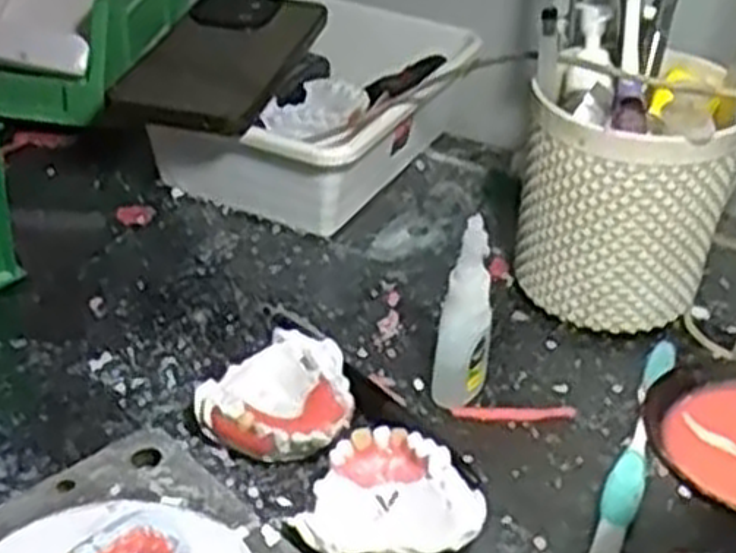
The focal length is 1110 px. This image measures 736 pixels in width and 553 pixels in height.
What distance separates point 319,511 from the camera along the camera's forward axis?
1.349 feet

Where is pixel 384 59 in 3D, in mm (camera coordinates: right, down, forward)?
(9, -130, 671)

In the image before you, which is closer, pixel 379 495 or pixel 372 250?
pixel 379 495

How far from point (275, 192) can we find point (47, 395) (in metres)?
0.175

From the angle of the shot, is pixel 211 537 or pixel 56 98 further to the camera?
pixel 56 98

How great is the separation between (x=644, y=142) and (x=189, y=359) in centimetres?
22.0

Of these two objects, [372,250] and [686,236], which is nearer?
[686,236]

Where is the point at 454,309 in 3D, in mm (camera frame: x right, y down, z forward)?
(36, 14, 459)

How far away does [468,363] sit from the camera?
47.1 cm

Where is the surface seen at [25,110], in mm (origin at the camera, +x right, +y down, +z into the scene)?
(-199, -96, 640)

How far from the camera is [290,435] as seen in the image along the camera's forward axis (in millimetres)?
439

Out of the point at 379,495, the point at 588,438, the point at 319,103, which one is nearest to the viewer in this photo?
the point at 379,495

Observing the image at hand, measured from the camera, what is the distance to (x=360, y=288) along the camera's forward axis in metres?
0.554

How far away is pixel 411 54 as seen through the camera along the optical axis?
0.667 meters

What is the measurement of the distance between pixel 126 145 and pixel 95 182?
29 millimetres

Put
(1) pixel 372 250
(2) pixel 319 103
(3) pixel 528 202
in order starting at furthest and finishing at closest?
(2) pixel 319 103
(1) pixel 372 250
(3) pixel 528 202

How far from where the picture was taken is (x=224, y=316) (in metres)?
0.531

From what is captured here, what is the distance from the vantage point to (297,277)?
1.837ft

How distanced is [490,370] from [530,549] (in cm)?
10.2

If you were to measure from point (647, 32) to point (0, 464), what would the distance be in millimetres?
341

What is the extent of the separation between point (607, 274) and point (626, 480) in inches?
4.32

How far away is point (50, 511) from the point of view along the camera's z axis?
373mm

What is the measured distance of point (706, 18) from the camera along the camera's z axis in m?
0.612
